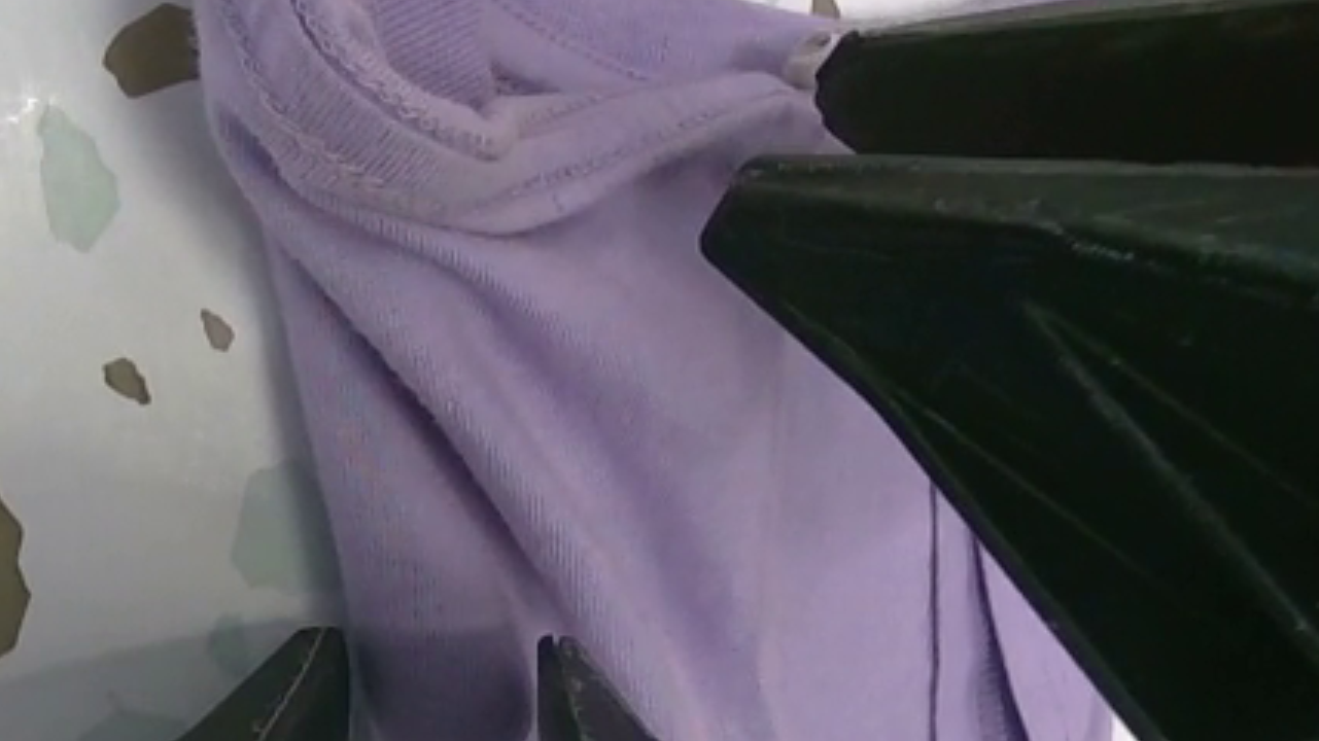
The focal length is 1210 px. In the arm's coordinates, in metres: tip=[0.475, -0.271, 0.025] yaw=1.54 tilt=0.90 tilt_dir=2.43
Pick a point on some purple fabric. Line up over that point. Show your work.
Purple fabric: at (489, 121)
Going straight down, the gripper lands at: (431, 650)
Error right in the picture ≈ 0.001 m
Error up in the picture ≈ 0.062 m
Picture right, in the arm's axes = (cos(yaw), sin(yaw)) = (cos(1.54), sin(1.54)) = (0.031, 1.000)
Picture up, in the arm's axes = (-sin(yaw), cos(yaw)) = (-1.000, 0.031)
Move = error right · picture right + error up · picture up = 0.001 · (0.031, 1.000) + 0.062 · (-1.000, 0.031) = (-0.062, 0.003) m
Target = tip + move = (0.475, -0.271) + (-0.062, 0.003) = (0.413, -0.268) m
Length of the move = √((-0.062)² + 0.003²) = 0.062 m
Already lined up (within 0.02 m)? 0.062 ≥ 0.02, so no
